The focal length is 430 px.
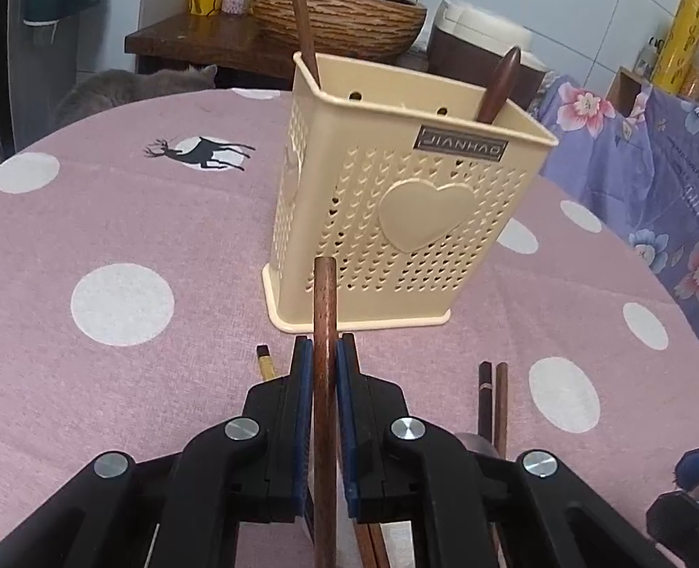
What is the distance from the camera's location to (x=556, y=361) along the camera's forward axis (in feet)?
1.009

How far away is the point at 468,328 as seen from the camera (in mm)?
309

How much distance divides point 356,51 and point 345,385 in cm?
77.6

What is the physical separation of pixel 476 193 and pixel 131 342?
21.3 cm

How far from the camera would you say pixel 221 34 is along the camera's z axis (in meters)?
0.732

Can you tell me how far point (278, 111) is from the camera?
49.6 centimetres

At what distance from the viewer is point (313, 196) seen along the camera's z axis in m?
0.195

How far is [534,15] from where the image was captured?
3.126 ft

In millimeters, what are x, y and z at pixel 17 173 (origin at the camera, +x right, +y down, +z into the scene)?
(-302, -93, 289)

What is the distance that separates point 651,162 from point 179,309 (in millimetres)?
1087

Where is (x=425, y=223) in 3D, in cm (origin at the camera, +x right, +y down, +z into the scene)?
(4.1, -3.2, 22.3)

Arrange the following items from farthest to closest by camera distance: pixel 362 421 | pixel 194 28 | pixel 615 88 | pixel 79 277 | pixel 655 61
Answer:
pixel 615 88 > pixel 655 61 > pixel 194 28 > pixel 79 277 > pixel 362 421

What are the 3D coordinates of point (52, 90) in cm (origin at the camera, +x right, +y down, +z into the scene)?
(-62.9, -39.5, 66.5)

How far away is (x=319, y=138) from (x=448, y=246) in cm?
11.0

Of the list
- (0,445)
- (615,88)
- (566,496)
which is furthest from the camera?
(615,88)

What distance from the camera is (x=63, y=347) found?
0.205 m

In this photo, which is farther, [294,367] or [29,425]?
[29,425]

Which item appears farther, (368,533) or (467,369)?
(467,369)

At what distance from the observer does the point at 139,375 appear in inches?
8.36

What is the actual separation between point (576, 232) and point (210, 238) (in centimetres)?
42.9

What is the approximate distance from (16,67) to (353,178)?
763 mm

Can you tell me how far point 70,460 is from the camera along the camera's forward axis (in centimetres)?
16.5
